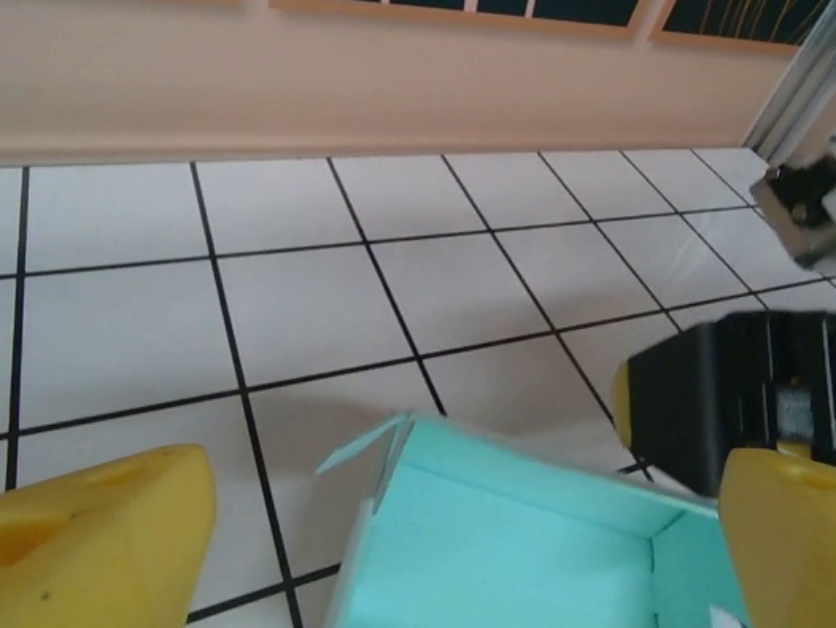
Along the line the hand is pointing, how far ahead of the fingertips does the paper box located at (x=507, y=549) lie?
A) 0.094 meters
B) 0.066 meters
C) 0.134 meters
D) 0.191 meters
C
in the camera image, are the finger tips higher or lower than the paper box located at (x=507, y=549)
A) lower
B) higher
B
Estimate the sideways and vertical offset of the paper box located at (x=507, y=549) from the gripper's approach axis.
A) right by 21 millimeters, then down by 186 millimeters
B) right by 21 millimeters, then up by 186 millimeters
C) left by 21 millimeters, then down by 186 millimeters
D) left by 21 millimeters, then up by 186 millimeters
A
